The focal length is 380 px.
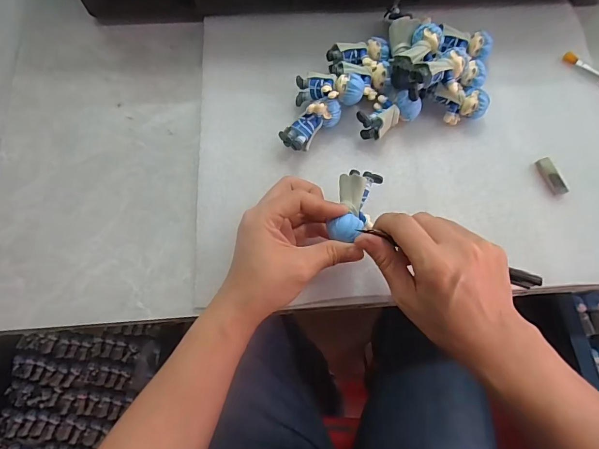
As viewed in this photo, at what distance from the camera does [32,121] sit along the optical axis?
1.222 ft

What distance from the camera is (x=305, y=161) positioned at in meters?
0.360

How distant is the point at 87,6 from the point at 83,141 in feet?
0.510

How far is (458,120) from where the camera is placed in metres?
0.371

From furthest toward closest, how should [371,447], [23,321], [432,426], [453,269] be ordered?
[371,447], [432,426], [23,321], [453,269]

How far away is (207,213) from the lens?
1.096 ft

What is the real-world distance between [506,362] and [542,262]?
128mm

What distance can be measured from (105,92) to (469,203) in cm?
37.6

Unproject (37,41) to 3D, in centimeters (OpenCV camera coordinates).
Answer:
(-28.7, -20.1, 41.1)

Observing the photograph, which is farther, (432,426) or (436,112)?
(432,426)

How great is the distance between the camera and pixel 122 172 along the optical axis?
0.358 meters

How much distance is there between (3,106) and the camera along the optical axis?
1.243 ft

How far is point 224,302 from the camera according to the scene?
27.2 cm

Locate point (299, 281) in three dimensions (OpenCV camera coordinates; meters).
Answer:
(0.000, 0.040, 0.270)

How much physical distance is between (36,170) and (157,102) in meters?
0.131

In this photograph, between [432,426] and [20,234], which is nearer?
[20,234]

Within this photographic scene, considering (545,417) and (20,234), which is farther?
(20,234)

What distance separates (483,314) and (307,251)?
0.399ft

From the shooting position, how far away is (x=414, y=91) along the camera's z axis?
0.345m

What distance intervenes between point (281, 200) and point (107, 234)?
17.1 centimetres

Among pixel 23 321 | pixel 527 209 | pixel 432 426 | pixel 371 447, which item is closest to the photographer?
pixel 23 321

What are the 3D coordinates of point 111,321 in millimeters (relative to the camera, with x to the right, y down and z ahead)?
(-156, 80, 313)

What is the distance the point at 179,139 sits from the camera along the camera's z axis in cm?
36.8
